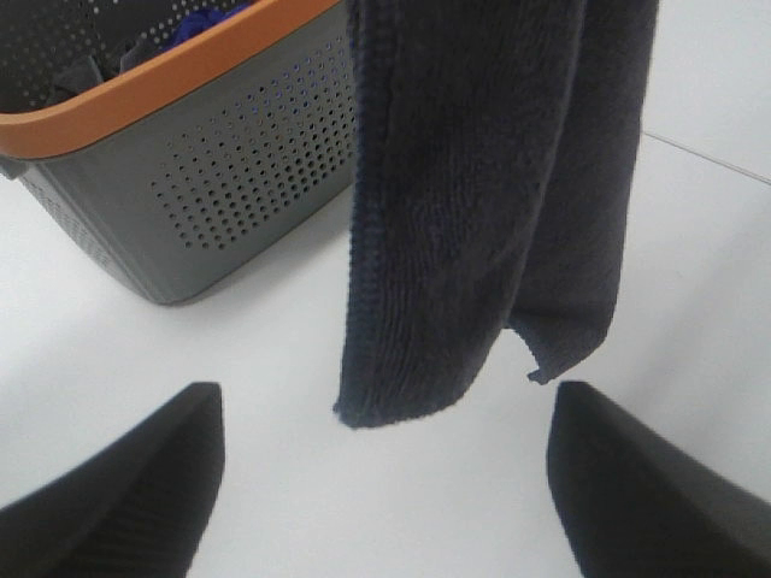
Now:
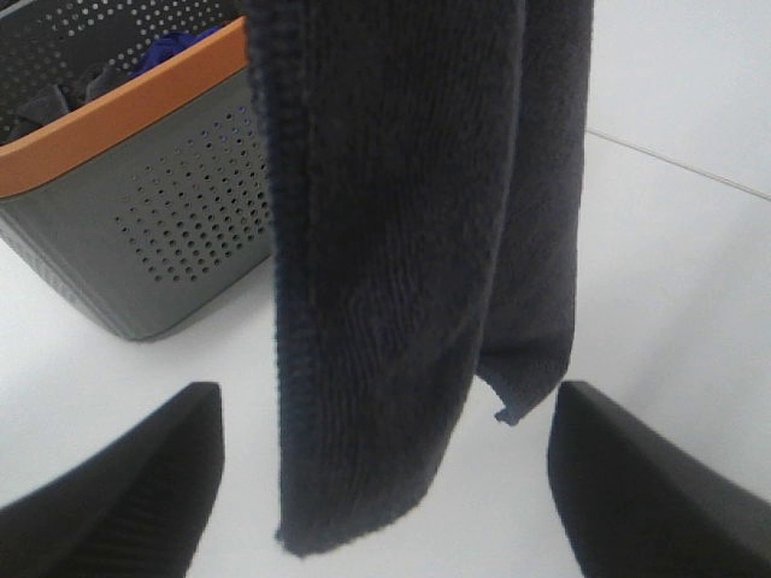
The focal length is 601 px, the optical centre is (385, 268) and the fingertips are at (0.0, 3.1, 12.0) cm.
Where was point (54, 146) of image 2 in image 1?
[98, 109]
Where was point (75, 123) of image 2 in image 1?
[118, 88]
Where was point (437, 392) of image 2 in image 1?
[480, 307]
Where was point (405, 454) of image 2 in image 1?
[448, 352]
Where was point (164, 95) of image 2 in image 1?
[203, 64]
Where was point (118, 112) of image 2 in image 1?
[161, 78]
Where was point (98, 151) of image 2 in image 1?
[138, 116]
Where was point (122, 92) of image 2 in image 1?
[167, 58]
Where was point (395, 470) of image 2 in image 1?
[439, 363]
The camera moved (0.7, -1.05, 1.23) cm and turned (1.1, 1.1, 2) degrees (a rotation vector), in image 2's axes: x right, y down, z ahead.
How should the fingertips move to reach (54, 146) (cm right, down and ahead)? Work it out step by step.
Same point in image 1: (98, 109)
Lens distortion: small
Without the rotation = (98, 109) rotated by (-1.1, -1.1, -2) degrees = (80, 130)
Shift in x = 80 − 54 = 26 px
Pixels from centre = 80 − 385 = -305 px
Depth = (focal length × move right − pixels from centre × move ahead) ÷ shift = (601 × 0.7 − (-305) × 1.23) ÷ 26 = (420.7 − (-375.15)) ÷ 26 = 795.85 ÷ 26 = 30.6 cm
Right of the camera ≈ -16.6 cm
Down from the camera ≈ -6.1 cm
From the fingertips = (right, down, depth) − fingertips = (-16.6, -6.1, 30.6) − (0.0, 3.1, 12.0) = (-16.6, -9.2, 18.6) cm
Between the fingers? no
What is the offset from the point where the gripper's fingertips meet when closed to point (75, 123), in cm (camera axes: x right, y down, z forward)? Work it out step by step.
Same point in image 1: (118, 88)
Lens distortion: small
Without the rotation = (118, 88) rotated by (-1.1, -1.1, -2) degrees = (100, 109)
Shift in x = 100 − 75 = 25 px
Pixels from centre = 100 − 385 = -285 px
Depth = (focal length × move right − pixels from centre × move ahead) ÷ shift = (601 × 0.7 − (-285) × 1.23) ÷ 25 = (420.7 − (-350.55)) ÷ 25 = 771.25 ÷ 25 = 30.9 cm
Right of the camera ≈ -15.8 cm
Down from the camera ≈ -7.3 cm
From the fingertips = (right, down, depth) − fingertips = (-15.8, -7.3, 30.9) − (0.0, 3.1, 12.0) = (-15.8, -10.4, 18.9) cm
Between the fingers? no
